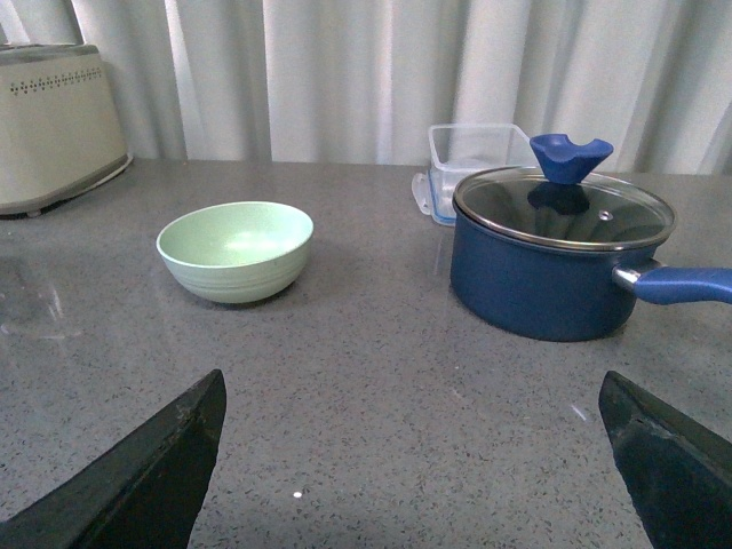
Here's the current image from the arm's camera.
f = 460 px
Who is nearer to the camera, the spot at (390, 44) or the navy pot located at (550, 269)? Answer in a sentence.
Pretty sure it's the navy pot located at (550, 269).
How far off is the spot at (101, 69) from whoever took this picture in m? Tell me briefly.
0.659m or so.
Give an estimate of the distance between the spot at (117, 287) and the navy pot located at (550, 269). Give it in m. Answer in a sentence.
I get 0.382m.
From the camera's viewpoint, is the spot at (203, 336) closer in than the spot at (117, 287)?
Yes
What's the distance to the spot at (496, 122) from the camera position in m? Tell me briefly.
0.705m, roughly.
